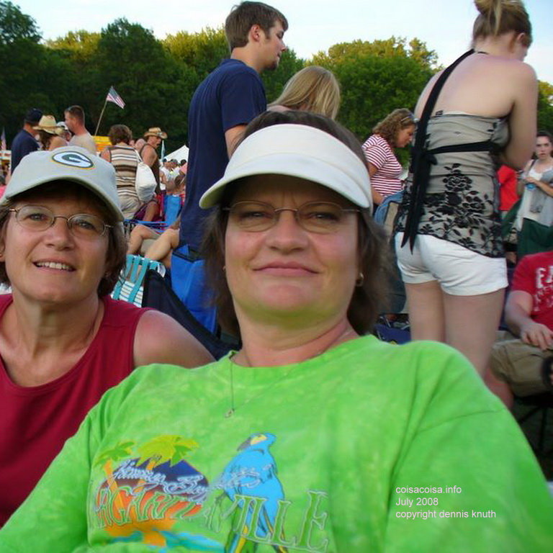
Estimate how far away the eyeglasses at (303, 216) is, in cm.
83.9
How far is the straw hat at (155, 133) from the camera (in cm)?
1040.0
